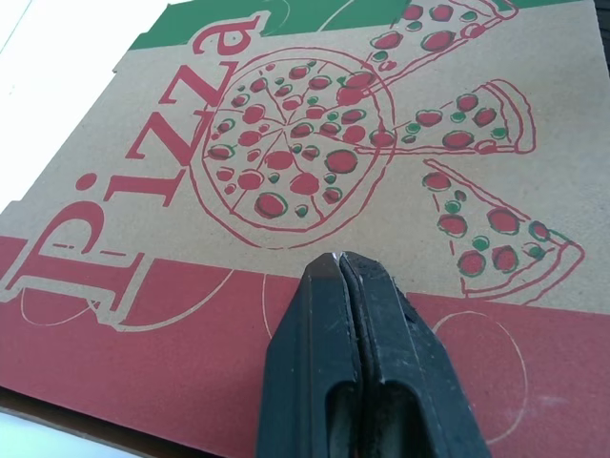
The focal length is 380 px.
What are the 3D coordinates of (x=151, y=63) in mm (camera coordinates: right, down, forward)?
(-78, -84, 189)

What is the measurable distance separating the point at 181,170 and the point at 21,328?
0.07m

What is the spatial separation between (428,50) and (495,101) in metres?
0.04

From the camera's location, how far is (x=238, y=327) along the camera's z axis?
0.10 metres

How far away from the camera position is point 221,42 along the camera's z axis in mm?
183

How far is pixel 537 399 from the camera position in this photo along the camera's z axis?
0.08 metres

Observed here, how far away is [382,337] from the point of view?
6.5cm

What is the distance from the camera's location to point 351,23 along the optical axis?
16.5 cm

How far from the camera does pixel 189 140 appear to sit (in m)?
0.15

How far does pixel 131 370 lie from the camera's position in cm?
10.3

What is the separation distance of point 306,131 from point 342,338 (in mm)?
91

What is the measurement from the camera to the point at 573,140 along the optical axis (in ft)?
0.35

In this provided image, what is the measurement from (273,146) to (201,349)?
0.07 metres

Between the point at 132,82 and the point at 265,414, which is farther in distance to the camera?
the point at 132,82

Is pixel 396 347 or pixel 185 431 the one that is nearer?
pixel 396 347

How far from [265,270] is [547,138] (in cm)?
9.1

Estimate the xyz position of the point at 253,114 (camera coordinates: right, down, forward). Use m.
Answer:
(-0.021, -0.046, 0.149)

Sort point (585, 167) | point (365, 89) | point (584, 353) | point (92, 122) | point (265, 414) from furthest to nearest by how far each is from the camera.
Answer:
point (92, 122) > point (365, 89) > point (585, 167) > point (584, 353) > point (265, 414)

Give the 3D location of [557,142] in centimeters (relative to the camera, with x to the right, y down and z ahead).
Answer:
(7.3, -2.6, 10.9)

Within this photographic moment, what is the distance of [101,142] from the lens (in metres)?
0.16

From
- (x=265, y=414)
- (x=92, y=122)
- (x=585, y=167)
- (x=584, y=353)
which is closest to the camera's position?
(x=265, y=414)

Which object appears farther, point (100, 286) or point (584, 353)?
point (100, 286)

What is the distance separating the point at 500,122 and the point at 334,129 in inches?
2.12
